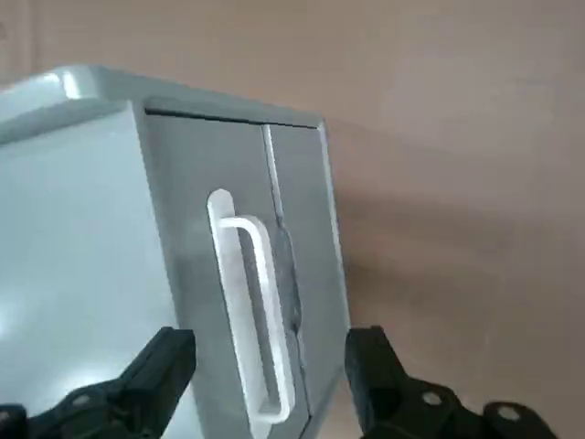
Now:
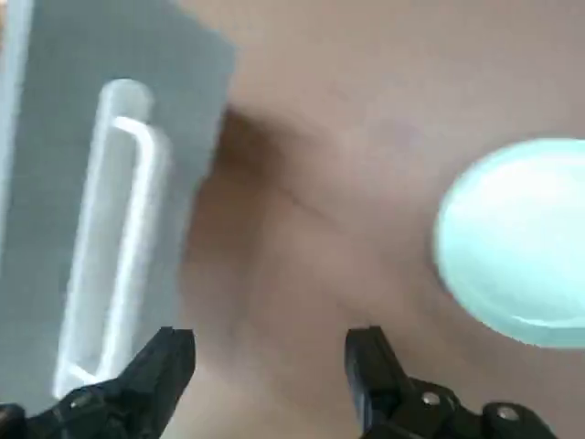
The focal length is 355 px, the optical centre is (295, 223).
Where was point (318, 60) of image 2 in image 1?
[504, 59]
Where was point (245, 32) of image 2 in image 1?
[399, 62]
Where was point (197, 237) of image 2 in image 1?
[413, 281]
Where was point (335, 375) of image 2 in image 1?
out of view
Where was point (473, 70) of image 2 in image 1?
out of view
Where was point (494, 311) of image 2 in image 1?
out of view
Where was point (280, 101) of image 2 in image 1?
[469, 114]
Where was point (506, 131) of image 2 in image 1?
out of view
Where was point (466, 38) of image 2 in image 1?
out of view
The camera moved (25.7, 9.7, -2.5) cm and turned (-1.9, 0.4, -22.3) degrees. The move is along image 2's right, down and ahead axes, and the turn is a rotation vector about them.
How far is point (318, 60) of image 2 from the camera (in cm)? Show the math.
Match in image 1: (504, 59)
Lens distortion: small
With the camera's turn undone = (504, 59) rotated by (1.9, -0.4, 22.3) degrees = (552, 138)
Shift in x = 552 − 318 = 234 px
Pixels from centre = 552 − 295 = 257 px
Depth = (focal length × move right − pixels from centre × move ahead) / shift = (355 × 25.7 − 257 × (-2.5)) / 234 = (9123.5 − (-642.5)) / 234 = 9766 / 234 = 41.7 cm
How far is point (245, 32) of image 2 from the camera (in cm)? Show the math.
Match in image 1: (399, 62)
Lens distortion: small
With the camera's turn undone = (399, 62) rotated by (1.9, -0.4, 22.3) degrees = (454, 100)
Shift in x = 454 − 245 = 209 px
Pixels from centre = 454 − 295 = 159 px
Depth = (focal length × move right − pixels from centre × move ahead) / shift = (355 × 25.7 − 159 × (-2.5)) / 209 = (9123.5 − (-397.5)) / 209 = 9521 / 209 = 45.6 cm
